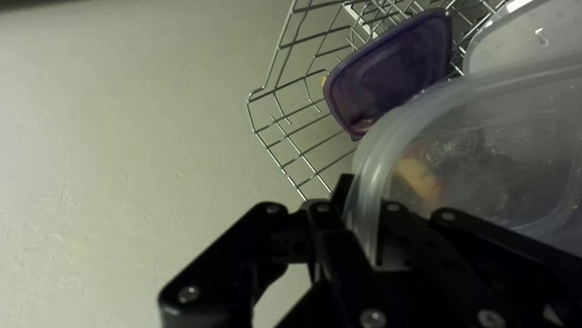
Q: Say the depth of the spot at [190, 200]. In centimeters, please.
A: about 59.5 cm
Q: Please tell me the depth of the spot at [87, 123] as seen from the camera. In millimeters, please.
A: about 600 mm
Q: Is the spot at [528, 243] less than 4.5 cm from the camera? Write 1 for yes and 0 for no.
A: 0
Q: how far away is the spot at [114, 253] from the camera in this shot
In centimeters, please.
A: about 52.6 cm
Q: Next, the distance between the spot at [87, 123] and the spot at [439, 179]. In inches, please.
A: about 24.5 in
